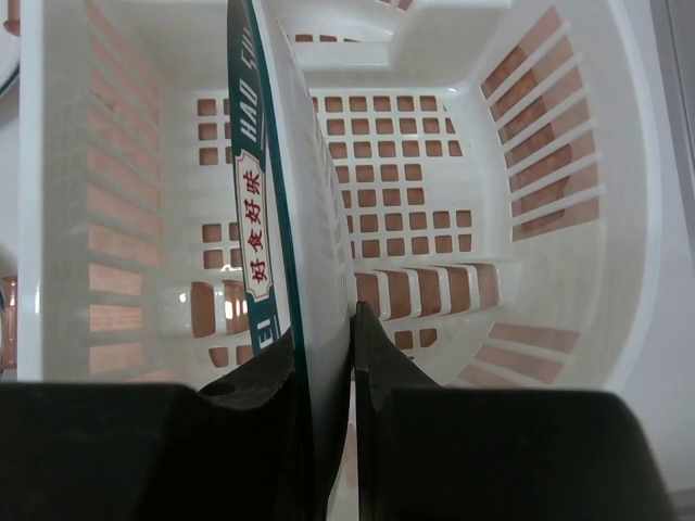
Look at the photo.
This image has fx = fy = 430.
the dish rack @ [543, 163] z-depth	13 inches
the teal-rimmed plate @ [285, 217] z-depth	4 inches
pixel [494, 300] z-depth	13 inches
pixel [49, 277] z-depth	8 inches
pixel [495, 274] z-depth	13 inches
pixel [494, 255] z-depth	14 inches
